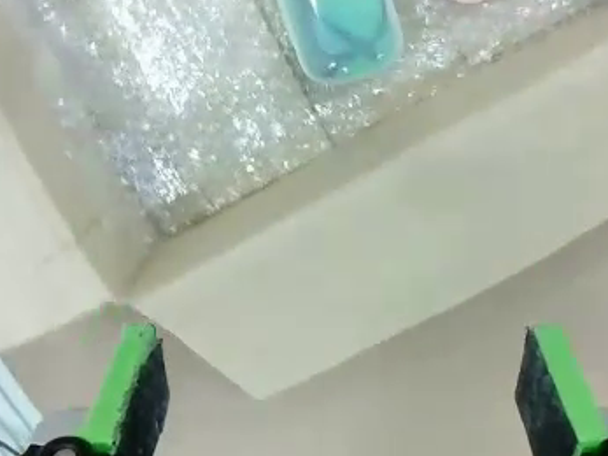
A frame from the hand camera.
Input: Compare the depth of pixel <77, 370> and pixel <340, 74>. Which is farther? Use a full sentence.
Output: Between pixel <77, 370> and pixel <340, 74>, the object deeper in the scene is pixel <77, 370>.
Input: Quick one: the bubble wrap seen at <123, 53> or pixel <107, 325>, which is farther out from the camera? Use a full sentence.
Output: Between pixel <107, 325> and the bubble wrap seen at <123, 53>, the object deeper in the scene is pixel <107, 325>.
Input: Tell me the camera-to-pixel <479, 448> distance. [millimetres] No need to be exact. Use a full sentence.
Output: In camera coordinates, pixel <479, 448> has a depth of 457 millimetres.
